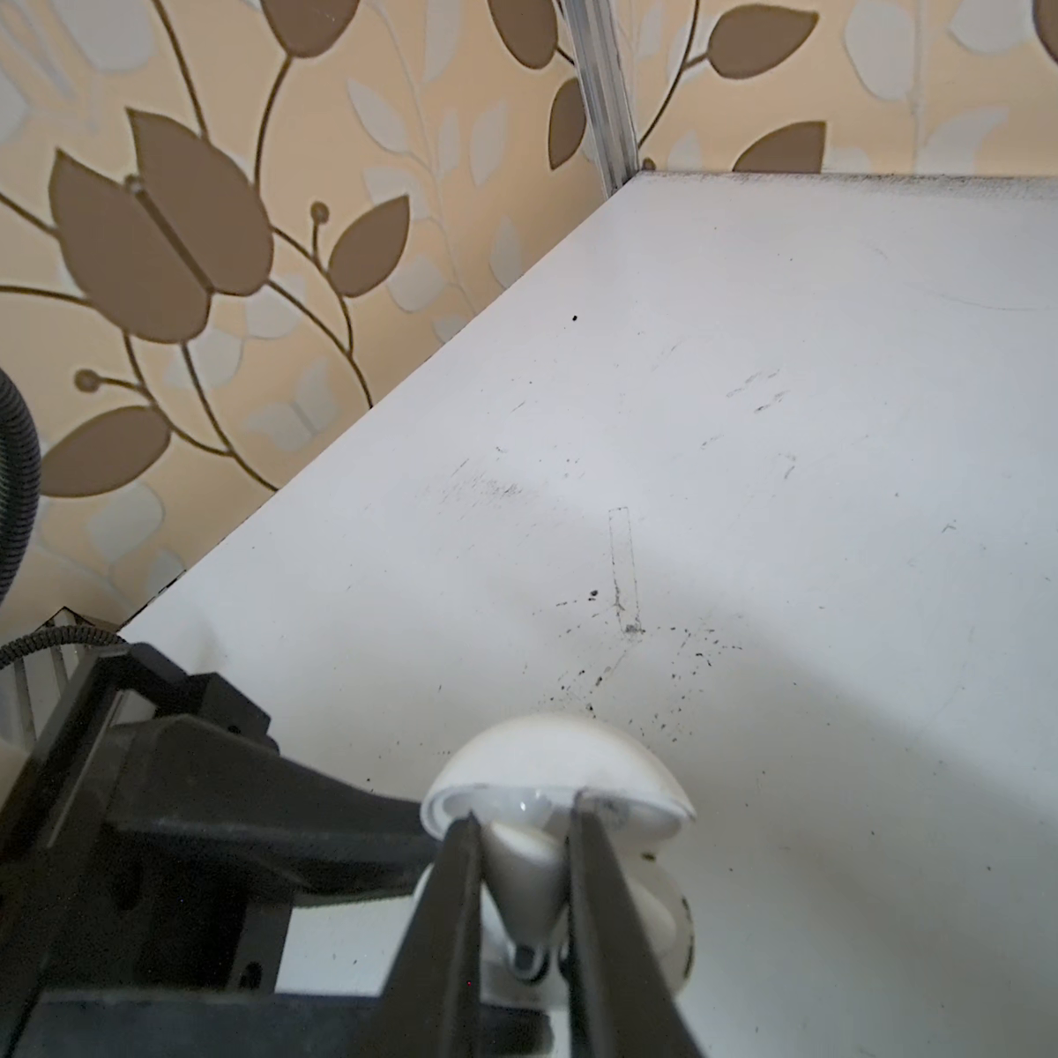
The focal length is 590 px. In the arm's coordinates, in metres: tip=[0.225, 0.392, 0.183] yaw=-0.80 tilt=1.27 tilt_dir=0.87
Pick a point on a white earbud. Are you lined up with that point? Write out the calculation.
White earbud: pixel (521, 888)
Spot straight below the gripper: (678, 1013)
Offset right in the picture ≈ 0.001 m
Offset up in the picture ≈ -0.005 m, after correcting for the viewing angle (in raw pixels, the point is above the landing spot)
Picture right, in the arm's axes = (cos(yaw), sin(yaw)) = (cos(-0.80), sin(-0.80)) = (0.697, -0.717)
Picture up, in the arm's axes = (-sin(yaw), cos(yaw)) = (0.717, 0.697)
Move = offset right × picture right + offset up × picture up = 0.001 × (0.697, -0.717) + (-0.005) × (0.717, 0.697) = (-0.003, -0.004) m
Target = tip + move = (0.225, 0.392) + (-0.003, -0.004) = (0.222, 0.388) m
Distance to move = √((-0.003)² + (-0.004)²) = 0.005 m
Lined up (within 0.02 m)? 0.005 < 0.02, so yes
